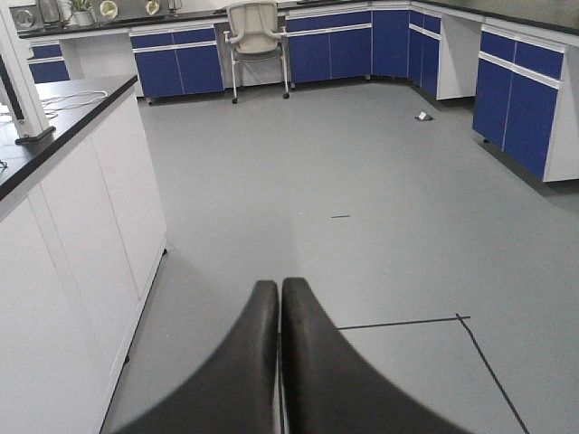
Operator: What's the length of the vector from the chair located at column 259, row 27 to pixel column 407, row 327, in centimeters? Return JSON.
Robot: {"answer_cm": 326.0}
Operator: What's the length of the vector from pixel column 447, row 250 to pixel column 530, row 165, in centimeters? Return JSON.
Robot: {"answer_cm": 74.7}
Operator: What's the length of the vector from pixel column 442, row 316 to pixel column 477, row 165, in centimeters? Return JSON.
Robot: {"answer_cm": 130.1}
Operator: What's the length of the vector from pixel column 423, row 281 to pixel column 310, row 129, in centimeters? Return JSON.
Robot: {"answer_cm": 190.3}
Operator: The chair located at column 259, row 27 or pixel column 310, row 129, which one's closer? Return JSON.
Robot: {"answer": "pixel column 310, row 129"}
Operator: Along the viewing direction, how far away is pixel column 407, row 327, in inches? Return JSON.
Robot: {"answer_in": 57.6}
